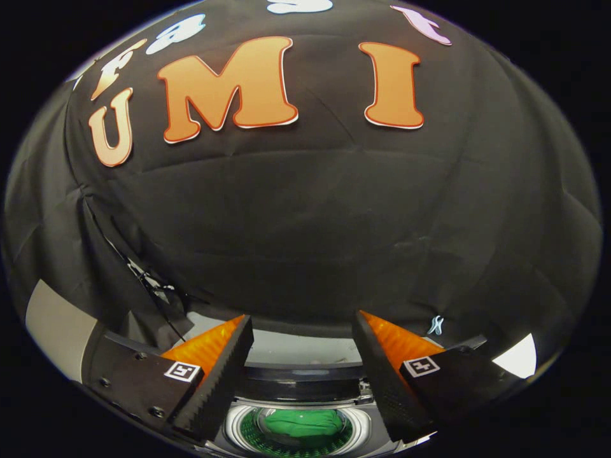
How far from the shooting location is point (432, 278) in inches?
25.83

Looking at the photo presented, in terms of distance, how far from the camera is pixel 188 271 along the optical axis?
2.612ft

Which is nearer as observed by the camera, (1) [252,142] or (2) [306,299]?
(1) [252,142]

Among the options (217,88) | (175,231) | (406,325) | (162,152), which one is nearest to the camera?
(217,88)

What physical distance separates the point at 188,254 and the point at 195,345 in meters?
0.767

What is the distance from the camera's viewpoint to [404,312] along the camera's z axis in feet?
2.563

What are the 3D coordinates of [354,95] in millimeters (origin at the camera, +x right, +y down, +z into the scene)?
(124, -387, 396)

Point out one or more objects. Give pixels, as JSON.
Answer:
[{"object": "small square black-and-white marker tag", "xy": [182, 371]}]

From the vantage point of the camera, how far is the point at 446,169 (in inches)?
18.45

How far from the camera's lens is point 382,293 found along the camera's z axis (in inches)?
28.54

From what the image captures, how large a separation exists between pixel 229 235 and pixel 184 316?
0.828 metres

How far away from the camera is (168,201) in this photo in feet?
1.965

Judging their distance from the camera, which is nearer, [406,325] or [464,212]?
[464,212]

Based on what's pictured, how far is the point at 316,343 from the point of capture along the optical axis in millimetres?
844

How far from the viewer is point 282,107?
0.425m

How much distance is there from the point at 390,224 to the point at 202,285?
846mm

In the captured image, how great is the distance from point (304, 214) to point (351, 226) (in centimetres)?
14.2

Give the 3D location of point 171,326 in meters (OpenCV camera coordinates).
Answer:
(-0.749, 0.628, 0.831)
